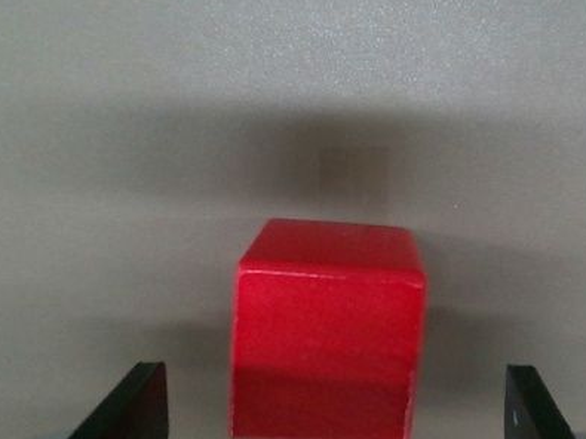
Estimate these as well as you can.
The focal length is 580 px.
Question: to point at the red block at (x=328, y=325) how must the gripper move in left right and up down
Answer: 0 millimetres left and 27 millimetres up.

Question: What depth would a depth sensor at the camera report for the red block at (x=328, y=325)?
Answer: Approx. 133 millimetres.

